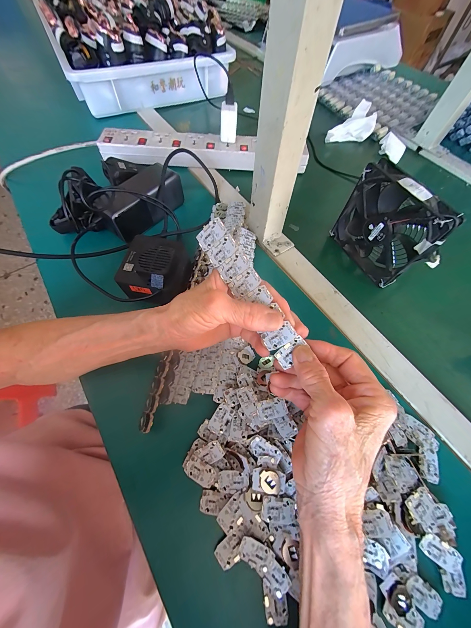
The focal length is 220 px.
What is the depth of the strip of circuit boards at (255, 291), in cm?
19.6
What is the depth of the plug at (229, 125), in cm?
39.8
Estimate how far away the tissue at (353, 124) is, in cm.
47.8
